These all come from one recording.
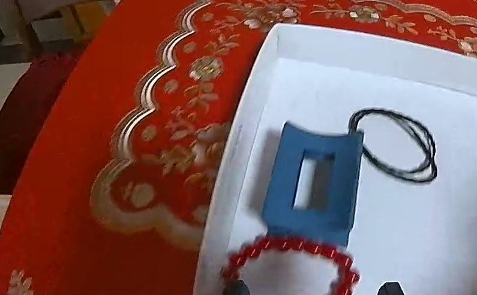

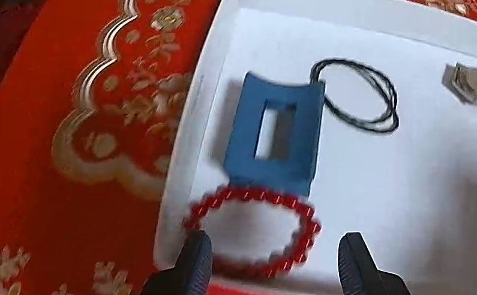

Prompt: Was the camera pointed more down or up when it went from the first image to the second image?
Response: Down

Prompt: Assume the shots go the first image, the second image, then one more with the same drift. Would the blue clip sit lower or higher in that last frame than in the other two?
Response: Higher

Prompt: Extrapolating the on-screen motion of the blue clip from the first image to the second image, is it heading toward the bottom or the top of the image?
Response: The top

